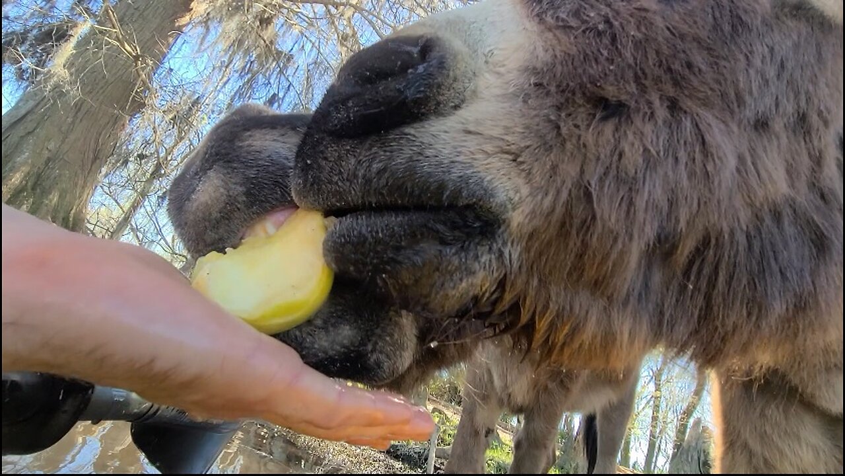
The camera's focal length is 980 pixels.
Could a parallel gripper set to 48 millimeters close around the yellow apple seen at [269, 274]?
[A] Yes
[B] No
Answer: B
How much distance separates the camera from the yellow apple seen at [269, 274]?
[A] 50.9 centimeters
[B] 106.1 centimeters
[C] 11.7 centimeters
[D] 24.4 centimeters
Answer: A
